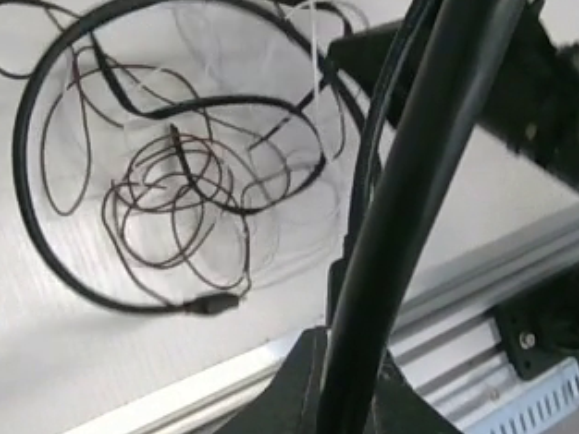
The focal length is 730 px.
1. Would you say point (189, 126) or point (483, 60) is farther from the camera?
Probably point (189, 126).
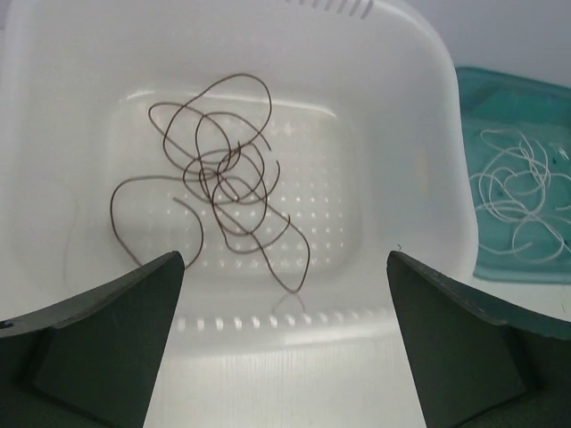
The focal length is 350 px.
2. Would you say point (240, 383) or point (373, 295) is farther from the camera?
Probably point (373, 295).
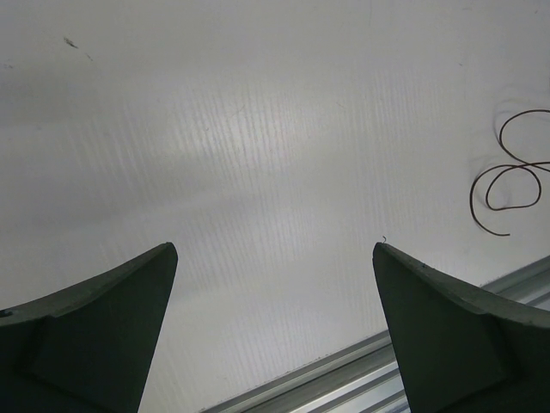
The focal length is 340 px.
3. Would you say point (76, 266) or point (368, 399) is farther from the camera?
Probably point (368, 399).
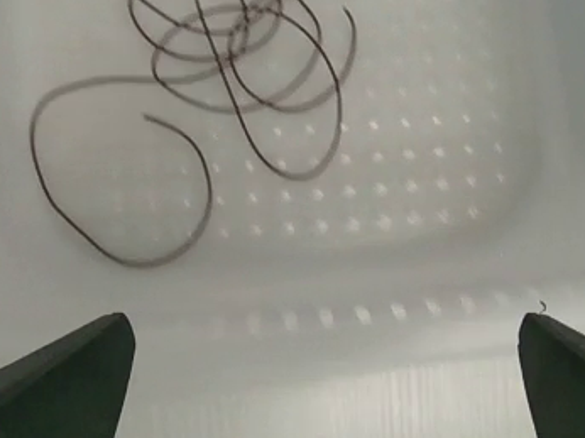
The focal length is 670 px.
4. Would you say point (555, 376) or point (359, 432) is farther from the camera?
Probably point (359, 432).
